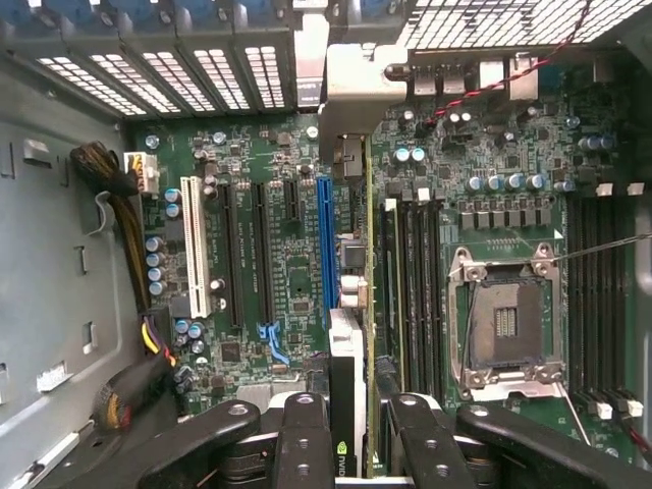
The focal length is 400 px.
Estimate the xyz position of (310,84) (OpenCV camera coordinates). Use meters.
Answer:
(-0.008, -0.084, 0.204)

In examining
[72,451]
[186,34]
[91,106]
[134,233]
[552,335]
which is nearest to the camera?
[186,34]

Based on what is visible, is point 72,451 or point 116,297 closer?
point 72,451

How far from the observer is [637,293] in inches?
10.57

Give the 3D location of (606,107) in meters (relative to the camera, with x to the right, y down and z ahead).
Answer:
(0.186, -0.094, 0.261)

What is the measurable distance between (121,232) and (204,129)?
0.08m

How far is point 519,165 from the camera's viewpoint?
26.0cm

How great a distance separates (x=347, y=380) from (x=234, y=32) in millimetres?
129

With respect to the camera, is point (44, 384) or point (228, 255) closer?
point (44, 384)

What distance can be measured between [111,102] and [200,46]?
0.09m

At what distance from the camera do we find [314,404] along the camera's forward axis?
0.349 feet

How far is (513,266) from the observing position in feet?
0.86

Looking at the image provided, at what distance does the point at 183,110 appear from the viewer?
0.769ft

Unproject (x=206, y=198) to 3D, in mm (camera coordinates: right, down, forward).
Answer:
(-75, -32, 252)

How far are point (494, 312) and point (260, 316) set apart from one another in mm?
154

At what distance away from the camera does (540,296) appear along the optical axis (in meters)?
0.27

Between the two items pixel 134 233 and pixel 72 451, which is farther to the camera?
pixel 134 233

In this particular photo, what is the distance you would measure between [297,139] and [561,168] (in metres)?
0.17

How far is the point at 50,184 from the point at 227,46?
3.91 inches

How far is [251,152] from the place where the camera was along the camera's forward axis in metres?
0.25

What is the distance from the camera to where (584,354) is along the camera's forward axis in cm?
26.9

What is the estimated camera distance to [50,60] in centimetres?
15.5

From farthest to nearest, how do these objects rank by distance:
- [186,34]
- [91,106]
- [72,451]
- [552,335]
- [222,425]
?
[552,335], [91,106], [72,451], [186,34], [222,425]
